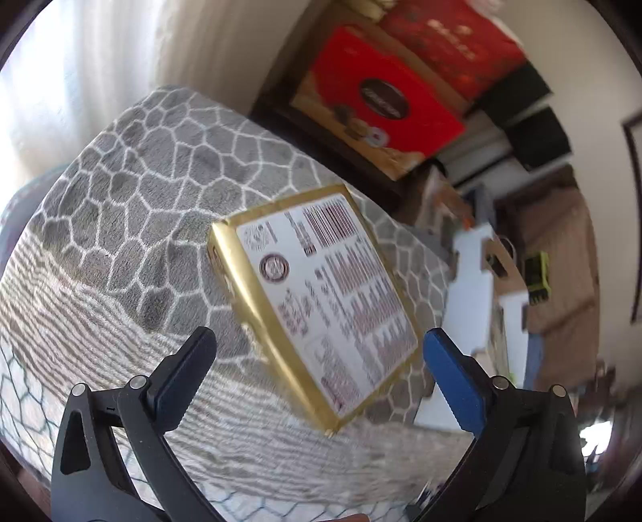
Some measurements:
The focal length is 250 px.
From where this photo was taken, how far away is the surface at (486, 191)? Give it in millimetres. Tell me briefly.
The surface at (486, 191) sits 842 millimetres from the camera.
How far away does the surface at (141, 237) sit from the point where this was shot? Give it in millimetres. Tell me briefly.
The range from the camera to the surface at (141, 237) is 139 millimetres.
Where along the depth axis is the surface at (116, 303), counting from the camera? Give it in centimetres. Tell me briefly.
The surface at (116, 303) appears at a camera distance of 11.9 centimetres.
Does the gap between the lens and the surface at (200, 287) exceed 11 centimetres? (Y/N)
Y.
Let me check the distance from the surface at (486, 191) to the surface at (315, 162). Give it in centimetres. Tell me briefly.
As the crow flies, the surface at (486, 191) to the surface at (315, 162) is 95.5 centimetres.
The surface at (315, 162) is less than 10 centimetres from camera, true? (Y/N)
N.
